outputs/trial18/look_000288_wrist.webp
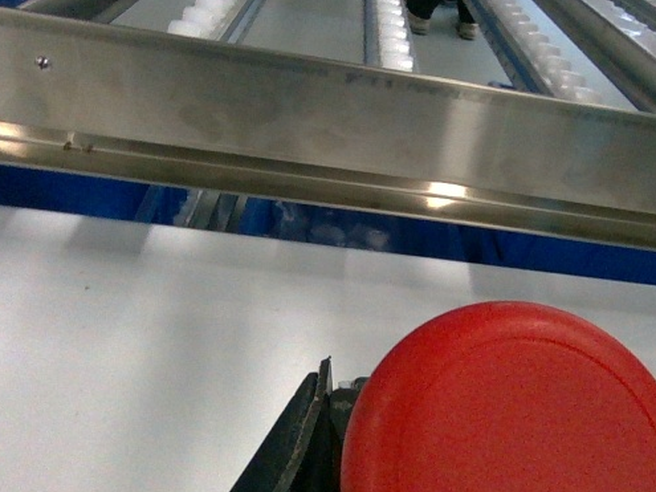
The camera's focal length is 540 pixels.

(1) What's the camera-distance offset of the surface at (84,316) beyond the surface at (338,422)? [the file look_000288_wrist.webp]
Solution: About 30.2 centimeters further away.
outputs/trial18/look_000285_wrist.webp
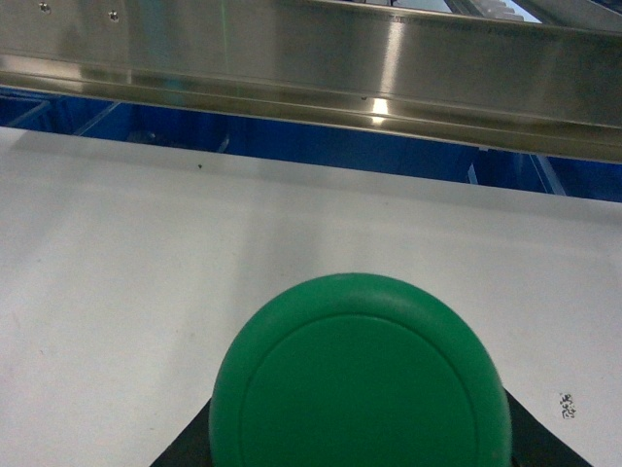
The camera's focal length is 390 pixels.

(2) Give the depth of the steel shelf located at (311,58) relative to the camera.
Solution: The depth is 31.2 centimeters.
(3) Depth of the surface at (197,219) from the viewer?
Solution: Roughly 38.2 centimeters.
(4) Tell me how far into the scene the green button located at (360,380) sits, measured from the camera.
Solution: Somewhere near 6.2 centimeters.
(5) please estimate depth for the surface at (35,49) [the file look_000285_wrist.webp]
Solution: I'd estimate 33.2 centimeters.
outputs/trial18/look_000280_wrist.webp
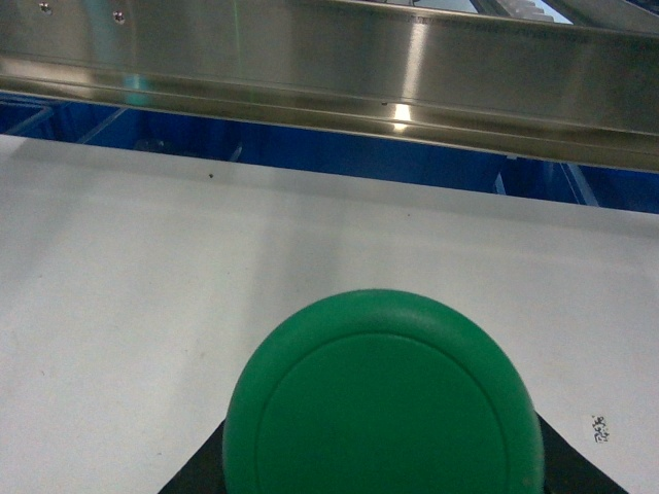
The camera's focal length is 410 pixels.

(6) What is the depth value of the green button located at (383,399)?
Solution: Approximately 6.3 centimeters.
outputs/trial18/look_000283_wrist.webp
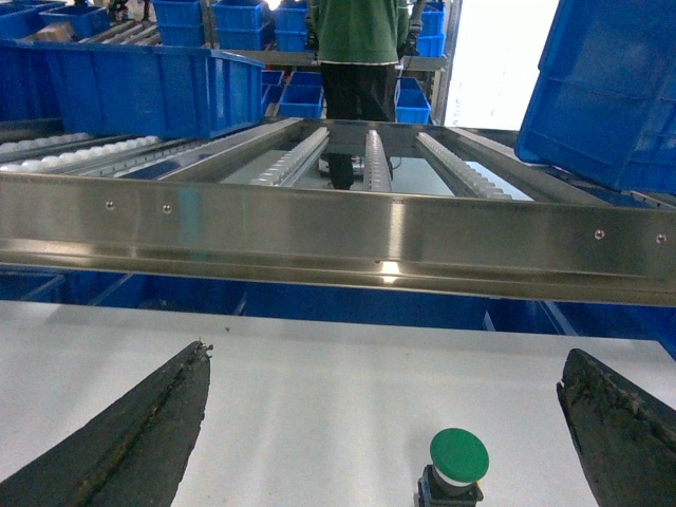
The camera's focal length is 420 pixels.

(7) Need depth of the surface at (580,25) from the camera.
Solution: I'd estimate 48.7 centimeters.
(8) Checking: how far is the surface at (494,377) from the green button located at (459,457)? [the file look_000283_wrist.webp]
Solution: About 18.7 centimeters apart.
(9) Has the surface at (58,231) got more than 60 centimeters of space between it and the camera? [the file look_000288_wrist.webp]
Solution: no
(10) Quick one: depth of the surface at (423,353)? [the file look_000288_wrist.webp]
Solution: The camera is 6.6 centimeters from the surface at (423,353).
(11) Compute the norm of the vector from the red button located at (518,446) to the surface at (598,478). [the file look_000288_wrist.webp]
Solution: I'd say 1.0 centimeters.
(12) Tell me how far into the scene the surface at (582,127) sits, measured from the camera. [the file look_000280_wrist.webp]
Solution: I'd say 32.5 centimeters.
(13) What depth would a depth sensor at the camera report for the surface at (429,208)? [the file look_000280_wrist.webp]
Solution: About 42.3 centimeters from the camera.
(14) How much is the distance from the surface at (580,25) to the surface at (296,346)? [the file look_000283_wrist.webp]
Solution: Roughly 49.2 centimeters in a straight line.
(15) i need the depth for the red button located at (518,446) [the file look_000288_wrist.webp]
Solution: Approximately 6.1 centimeters.
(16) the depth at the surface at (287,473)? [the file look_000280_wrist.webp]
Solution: The surface at (287,473) sits about 6.3 centimeters away.
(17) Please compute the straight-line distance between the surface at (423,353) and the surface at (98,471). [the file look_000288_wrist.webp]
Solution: That's roughly 31.0 centimeters.
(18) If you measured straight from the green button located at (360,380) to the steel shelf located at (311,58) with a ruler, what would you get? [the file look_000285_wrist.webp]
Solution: Close to 30.1 centimeters.
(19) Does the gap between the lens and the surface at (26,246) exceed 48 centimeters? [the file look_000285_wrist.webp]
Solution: no
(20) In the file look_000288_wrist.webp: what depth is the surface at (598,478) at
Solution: Its depth is about 5.9 centimeters.
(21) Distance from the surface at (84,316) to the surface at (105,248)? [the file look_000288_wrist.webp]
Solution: Best guess: 6.5 centimeters.
